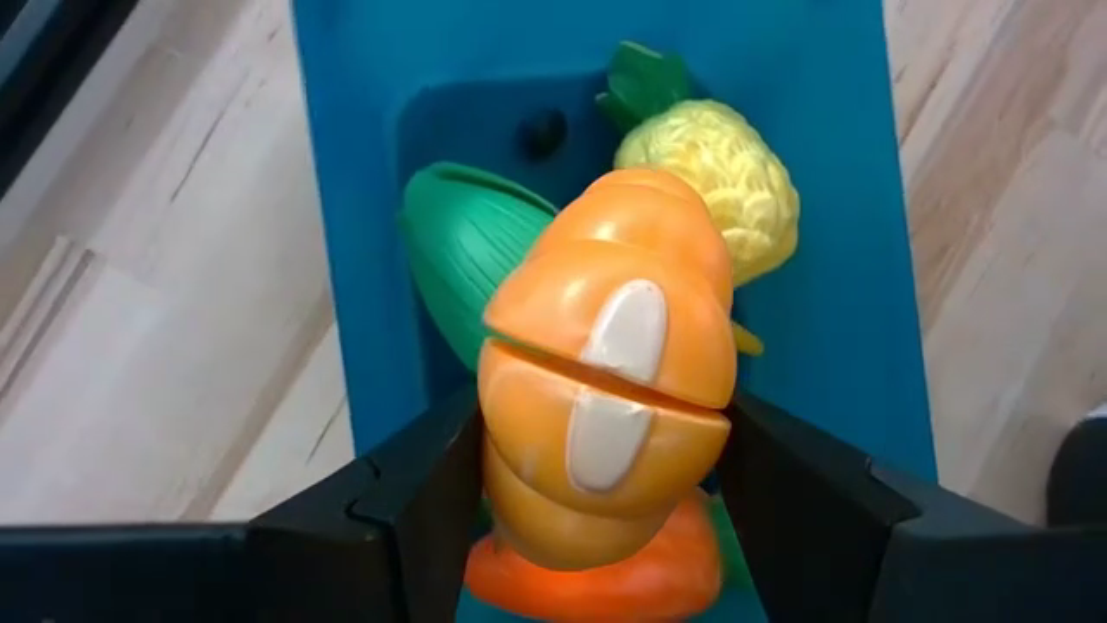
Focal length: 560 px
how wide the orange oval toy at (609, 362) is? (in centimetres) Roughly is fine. 4 centimetres
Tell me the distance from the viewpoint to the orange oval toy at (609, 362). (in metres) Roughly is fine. 0.08 metres
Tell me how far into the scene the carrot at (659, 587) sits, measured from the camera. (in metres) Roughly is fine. 0.14 metres
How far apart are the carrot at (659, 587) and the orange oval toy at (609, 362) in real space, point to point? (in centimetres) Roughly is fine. 9 centimetres
